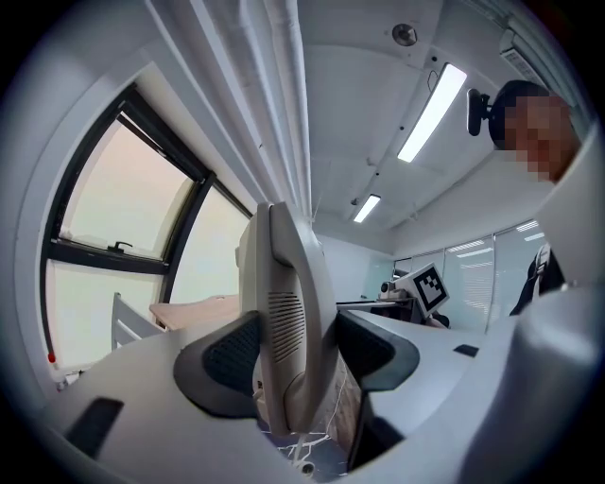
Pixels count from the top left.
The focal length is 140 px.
- checking depth order, point 349,253 or the handset @ 320,310 nearer the camera?
- The handset @ 320,310
- What's the camera depth reading for point 345,232? Round it. Don't use digits.
- Four hundred thirty centimetres
- In the actual world, the handset @ 320,310 is how far from point 280,244? Round it. Don't use digits.
- Five centimetres
- Is point 344,282 in front of point 191,205, as seen from the camera?
- No
- How much is the distance from point 349,253 to point 254,280? Round it. Don't use digits.
- Four hundred thirty-two centimetres
- Please report the distance between the lens and point 280,244. Round it. Don't use digits.
- Ten centimetres
- depth from camera for point 254,280
Round it. Don't use digits.
- Ten centimetres
- distance camera point 331,298
Round it. Don't use digits.
- Ten centimetres
